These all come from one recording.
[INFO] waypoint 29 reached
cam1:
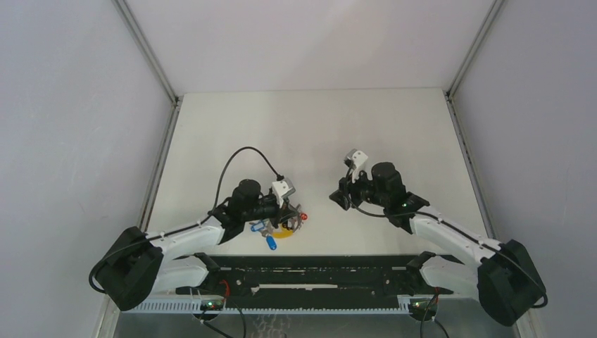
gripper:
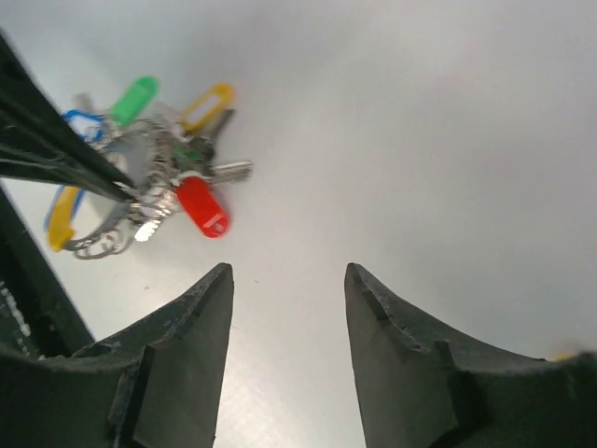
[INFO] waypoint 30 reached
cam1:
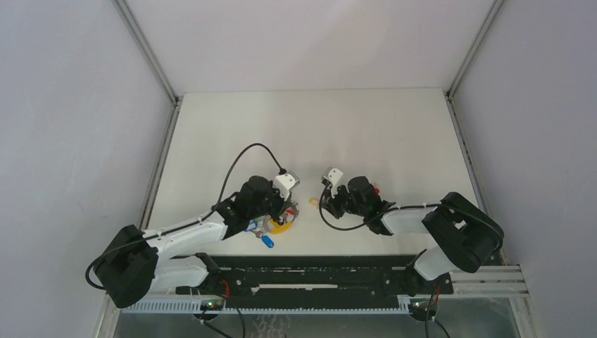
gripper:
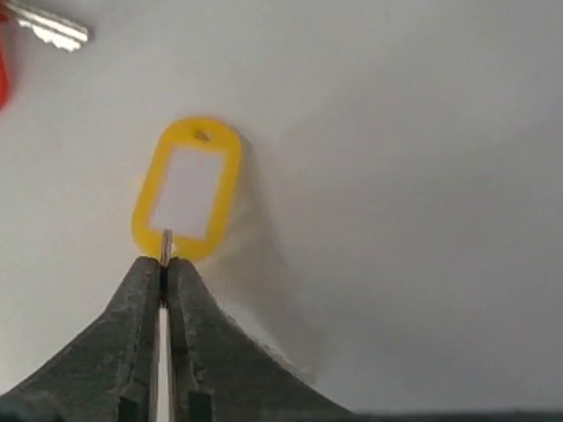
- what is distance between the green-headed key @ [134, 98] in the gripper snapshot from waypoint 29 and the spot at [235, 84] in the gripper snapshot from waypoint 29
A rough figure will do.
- Around 0.09 m.
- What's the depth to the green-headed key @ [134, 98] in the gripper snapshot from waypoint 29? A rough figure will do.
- Around 0.33 m.
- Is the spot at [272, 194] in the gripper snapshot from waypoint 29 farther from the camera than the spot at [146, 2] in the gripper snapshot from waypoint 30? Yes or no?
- Yes.
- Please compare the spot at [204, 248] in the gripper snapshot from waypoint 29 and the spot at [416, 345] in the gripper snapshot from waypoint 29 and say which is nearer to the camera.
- The spot at [416, 345] in the gripper snapshot from waypoint 29.
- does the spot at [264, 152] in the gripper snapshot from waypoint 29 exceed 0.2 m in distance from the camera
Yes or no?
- Yes.
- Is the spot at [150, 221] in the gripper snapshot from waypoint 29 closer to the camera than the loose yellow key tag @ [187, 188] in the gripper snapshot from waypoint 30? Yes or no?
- No.
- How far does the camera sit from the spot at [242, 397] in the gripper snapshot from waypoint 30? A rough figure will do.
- Around 0.08 m.
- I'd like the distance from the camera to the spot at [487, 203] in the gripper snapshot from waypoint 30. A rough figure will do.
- Around 0.19 m.
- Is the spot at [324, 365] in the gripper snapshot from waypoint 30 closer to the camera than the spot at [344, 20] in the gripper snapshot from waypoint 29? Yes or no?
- Yes.
